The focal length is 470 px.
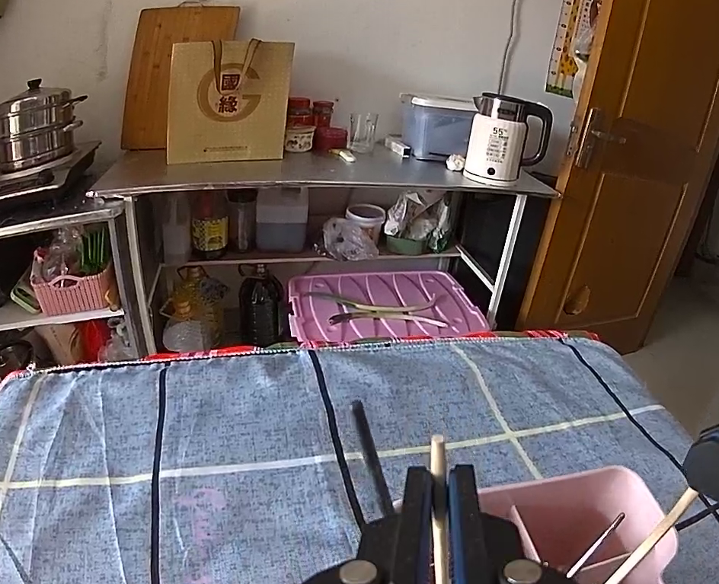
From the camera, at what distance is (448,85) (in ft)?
4.789

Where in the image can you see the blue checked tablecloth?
[153,489]

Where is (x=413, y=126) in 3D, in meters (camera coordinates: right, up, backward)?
(0.149, 0.506, -1.355)

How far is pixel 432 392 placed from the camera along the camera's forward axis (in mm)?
469

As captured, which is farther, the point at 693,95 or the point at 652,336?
the point at 652,336

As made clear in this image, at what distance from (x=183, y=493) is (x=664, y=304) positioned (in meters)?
2.811

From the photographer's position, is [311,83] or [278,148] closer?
[278,148]

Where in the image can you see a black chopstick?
(369, 455)

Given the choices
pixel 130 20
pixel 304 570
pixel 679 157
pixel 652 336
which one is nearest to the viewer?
pixel 304 570

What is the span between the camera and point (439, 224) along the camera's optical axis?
60.28 inches

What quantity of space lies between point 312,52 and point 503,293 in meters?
0.974

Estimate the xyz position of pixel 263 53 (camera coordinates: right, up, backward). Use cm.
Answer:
(-25.8, 60.2, -105.9)

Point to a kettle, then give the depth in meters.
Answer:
(503, 148), 1.131 meters

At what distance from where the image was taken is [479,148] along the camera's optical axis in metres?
1.159

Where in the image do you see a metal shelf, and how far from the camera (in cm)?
[318,177], 108.6 cm

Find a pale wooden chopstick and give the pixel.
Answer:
(437, 524)

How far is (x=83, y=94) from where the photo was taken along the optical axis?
3.882ft

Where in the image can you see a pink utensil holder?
[583, 510]

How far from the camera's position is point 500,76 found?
4.850 feet

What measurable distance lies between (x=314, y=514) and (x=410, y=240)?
4.164 ft

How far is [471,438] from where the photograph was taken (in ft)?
1.382

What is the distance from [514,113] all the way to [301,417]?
0.992 m

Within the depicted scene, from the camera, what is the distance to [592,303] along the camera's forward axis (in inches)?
61.14
